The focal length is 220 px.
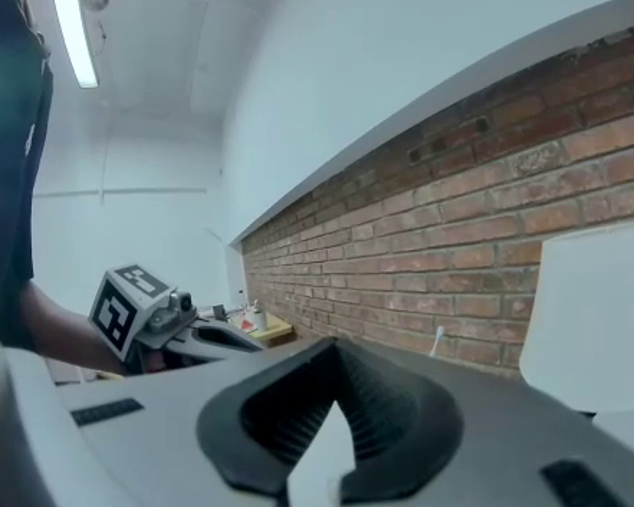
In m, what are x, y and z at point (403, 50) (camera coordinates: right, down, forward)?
(0.178, -0.454, 0.340)

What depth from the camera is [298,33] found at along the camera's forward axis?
2.416ft

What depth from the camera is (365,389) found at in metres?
0.086

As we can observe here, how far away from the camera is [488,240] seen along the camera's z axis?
0.377 meters

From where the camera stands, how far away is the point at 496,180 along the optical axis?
13.45 inches

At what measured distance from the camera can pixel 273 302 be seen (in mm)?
1673

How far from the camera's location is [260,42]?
3.951ft

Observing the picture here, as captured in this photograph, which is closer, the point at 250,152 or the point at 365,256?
the point at 365,256

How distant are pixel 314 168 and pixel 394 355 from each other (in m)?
0.710

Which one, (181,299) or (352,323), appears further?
(352,323)

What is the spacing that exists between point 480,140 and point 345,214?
20.67 inches

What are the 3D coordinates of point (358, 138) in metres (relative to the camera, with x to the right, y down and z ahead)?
(0.103, -0.299, 0.509)

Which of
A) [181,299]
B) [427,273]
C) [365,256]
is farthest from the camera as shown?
[365,256]

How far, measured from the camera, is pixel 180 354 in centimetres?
18.8

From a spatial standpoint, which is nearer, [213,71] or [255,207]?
[255,207]

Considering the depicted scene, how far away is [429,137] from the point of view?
1.519 ft

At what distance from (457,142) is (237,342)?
0.577 m

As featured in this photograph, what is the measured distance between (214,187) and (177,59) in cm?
150.6

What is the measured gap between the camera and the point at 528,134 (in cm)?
26.4

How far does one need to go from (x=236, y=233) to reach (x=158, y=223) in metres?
1.199

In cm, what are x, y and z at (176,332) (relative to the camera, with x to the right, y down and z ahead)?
(-15.1, 8.5, 21.2)

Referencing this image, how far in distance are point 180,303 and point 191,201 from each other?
271.7 centimetres

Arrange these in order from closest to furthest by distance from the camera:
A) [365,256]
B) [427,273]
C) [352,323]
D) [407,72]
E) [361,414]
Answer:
[361,414] → [407,72] → [427,273] → [365,256] → [352,323]
